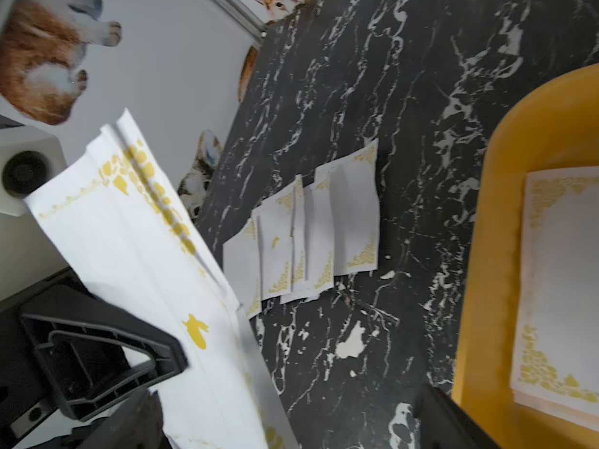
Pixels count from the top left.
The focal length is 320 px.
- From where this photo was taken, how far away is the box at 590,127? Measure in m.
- 0.222 m
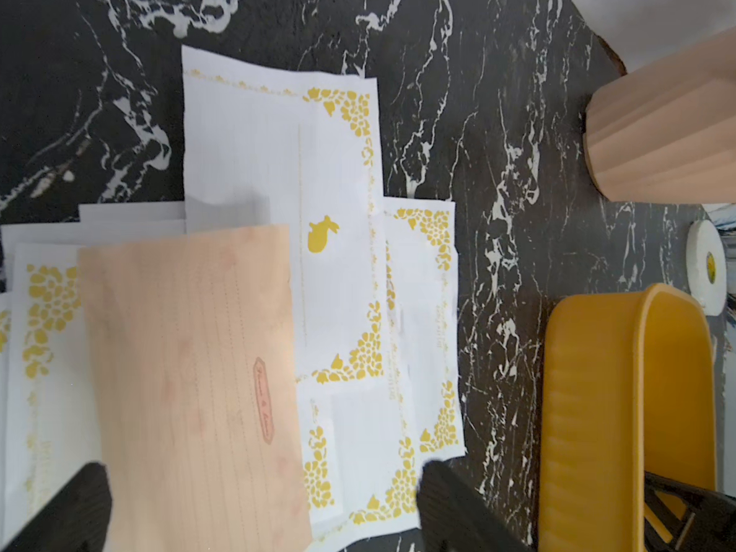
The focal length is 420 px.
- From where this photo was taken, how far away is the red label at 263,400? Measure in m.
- 0.176 m
